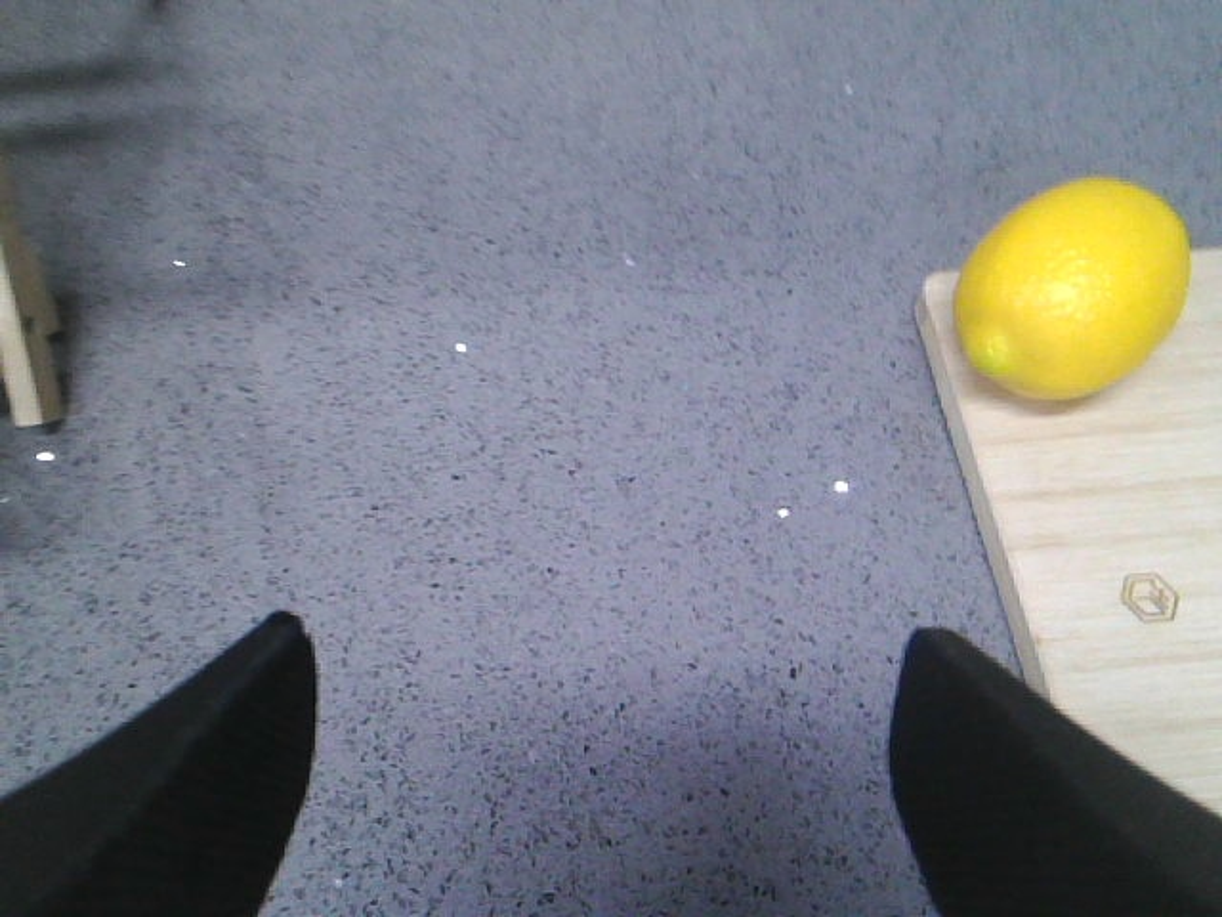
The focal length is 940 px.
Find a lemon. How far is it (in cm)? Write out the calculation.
Location: (1072, 291)
Endpoints: (987, 375), (1164, 198)
Apparent size = √((1164 − 987)² + (375 − 198)²) = 250 px
Physical size ≈ 8.0 cm
Depth = focal length × physical size ÷ apparent size = 940 × 8.0 ÷ 250 = 30.1 cm
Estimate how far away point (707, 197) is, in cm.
42.8
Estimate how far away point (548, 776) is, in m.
0.300
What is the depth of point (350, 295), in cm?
40.9
